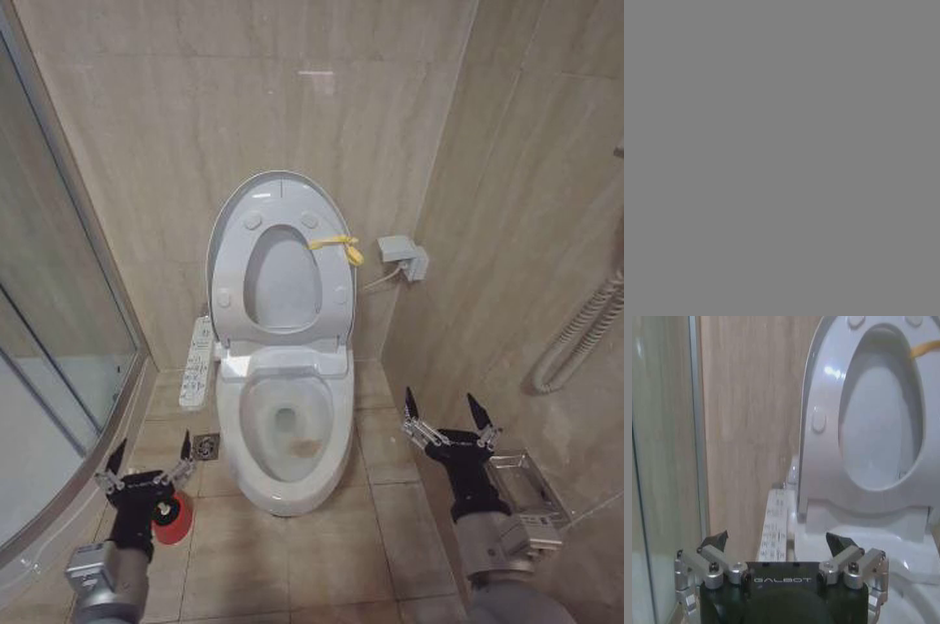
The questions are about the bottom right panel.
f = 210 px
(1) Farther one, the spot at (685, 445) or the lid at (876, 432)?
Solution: The spot at (685, 445).
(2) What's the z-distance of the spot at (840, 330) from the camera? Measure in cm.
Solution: 53.1 centimetres.
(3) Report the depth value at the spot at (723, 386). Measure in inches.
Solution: 32.3 inches.
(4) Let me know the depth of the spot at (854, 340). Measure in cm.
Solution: 52.5 centimetres.
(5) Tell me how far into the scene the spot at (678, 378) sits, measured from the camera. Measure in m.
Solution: 0.724 metres.
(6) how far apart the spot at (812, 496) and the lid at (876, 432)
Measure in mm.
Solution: 239 millimetres.
